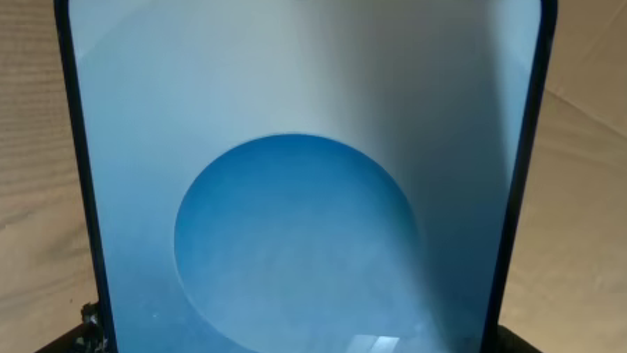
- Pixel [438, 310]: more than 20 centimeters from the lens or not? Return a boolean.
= false
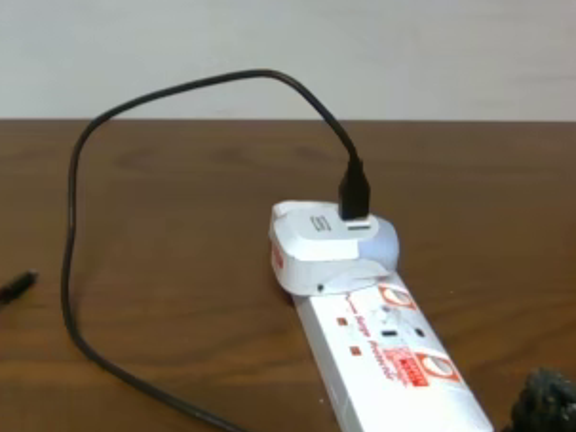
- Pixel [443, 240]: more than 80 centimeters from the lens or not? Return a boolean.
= false
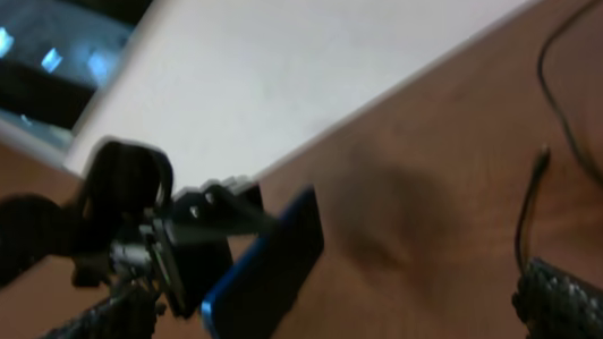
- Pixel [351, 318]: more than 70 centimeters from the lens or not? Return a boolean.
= false
